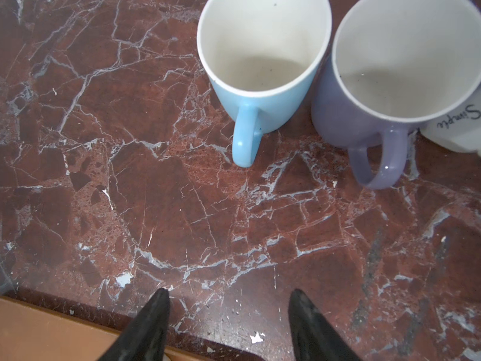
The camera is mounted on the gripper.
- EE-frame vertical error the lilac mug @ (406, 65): up 9 cm
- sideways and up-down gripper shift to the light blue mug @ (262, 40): right 3 cm / up 11 cm
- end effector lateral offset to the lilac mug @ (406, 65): right 16 cm
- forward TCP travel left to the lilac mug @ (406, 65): 13 cm
